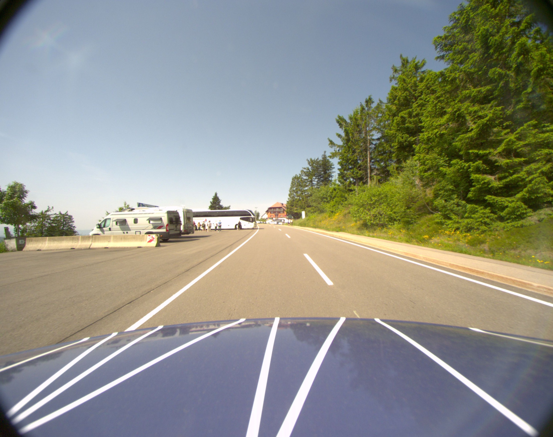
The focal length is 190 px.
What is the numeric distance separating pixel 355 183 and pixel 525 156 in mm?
24786

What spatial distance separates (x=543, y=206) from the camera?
8.62m

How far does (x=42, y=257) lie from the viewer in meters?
10.1

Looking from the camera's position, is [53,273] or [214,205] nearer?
[53,273]

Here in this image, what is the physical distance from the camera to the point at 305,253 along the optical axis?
9.20m

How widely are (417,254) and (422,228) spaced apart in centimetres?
639

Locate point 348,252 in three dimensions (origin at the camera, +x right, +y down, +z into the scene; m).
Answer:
(3.42, 1.54, 9.38)

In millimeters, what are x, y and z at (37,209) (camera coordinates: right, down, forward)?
(-18374, -865, 14848)

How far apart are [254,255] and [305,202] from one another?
193 feet

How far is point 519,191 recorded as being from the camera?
28.1 ft

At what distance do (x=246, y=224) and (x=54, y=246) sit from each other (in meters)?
22.4

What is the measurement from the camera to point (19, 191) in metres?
13.4

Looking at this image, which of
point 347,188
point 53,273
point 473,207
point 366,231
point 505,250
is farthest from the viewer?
point 347,188

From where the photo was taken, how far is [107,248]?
12111 mm

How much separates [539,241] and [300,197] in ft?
215

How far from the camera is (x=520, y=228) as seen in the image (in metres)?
8.01

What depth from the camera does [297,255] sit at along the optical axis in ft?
28.6

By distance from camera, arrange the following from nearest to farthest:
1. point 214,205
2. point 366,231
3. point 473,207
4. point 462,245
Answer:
point 462,245 < point 473,207 < point 366,231 < point 214,205

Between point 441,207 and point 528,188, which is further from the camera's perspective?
point 441,207

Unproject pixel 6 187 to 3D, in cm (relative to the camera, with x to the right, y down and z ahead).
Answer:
(-1853, -227, 1327)

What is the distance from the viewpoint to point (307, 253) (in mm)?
9185

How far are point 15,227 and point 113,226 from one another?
7.01 m
